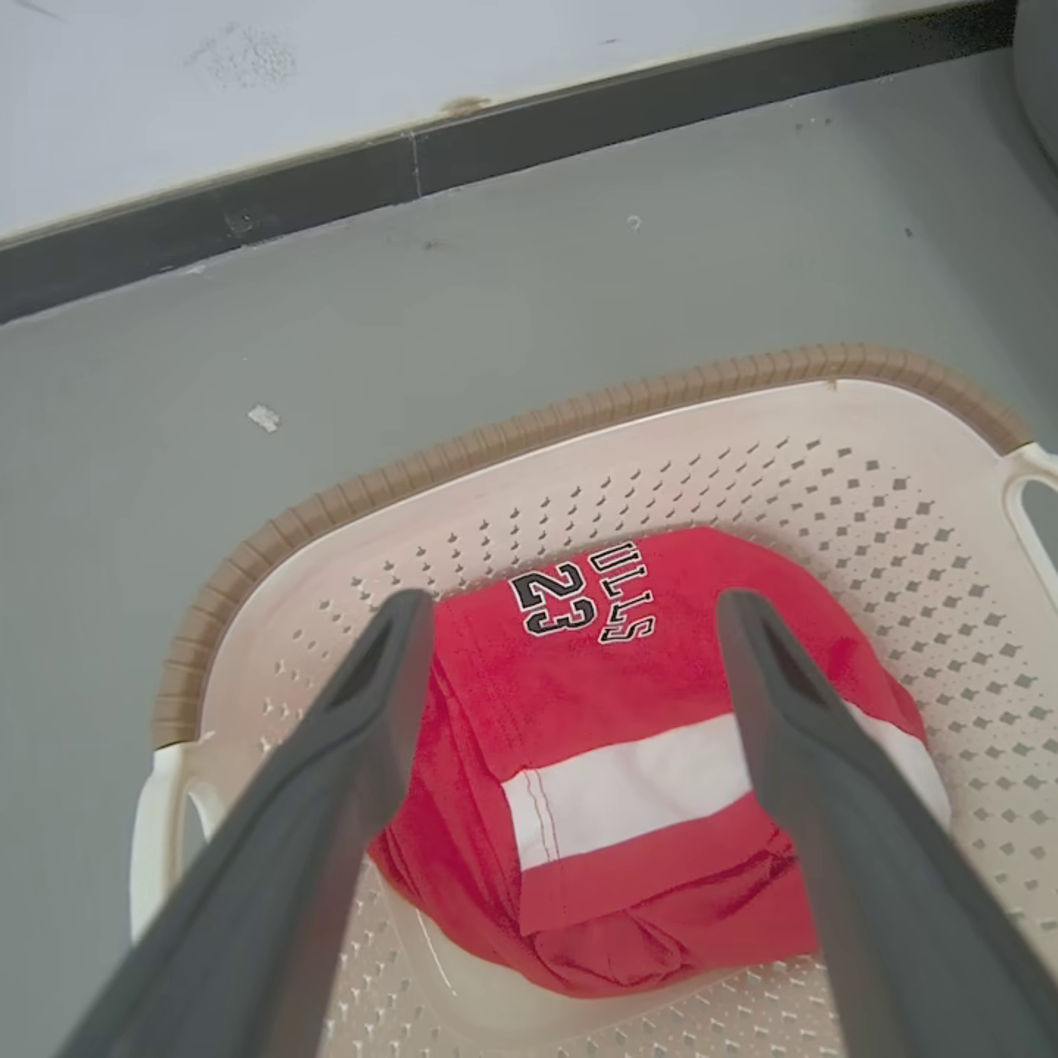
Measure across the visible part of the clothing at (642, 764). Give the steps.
Actual span ~ 17.2 cm
Endpoints: (589, 551), (695, 974)
Span in pixels = sqrt((695 - 589)**2 + (974 - 551)**2) = 436 px
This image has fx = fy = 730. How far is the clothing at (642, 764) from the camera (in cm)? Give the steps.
Depth = focal length * actual span / span in pixels = 730 * 17.2 / 436 = 28.8 cm
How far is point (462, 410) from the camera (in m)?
0.40
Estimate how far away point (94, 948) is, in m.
0.29
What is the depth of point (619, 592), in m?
0.32
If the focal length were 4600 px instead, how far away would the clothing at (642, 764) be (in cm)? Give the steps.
Depth = focal length * actual span / span in pixels = 4600 * 17.2 / 436 = 181.5 cm
